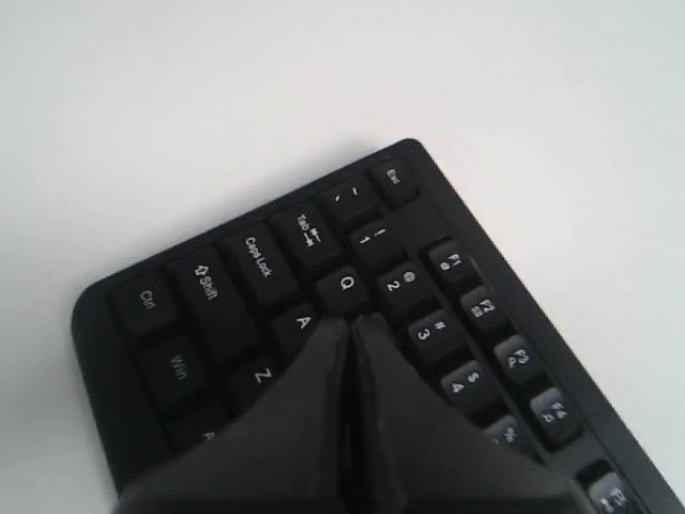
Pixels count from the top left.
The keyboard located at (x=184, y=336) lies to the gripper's left.
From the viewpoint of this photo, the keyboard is 6.6 inches away.
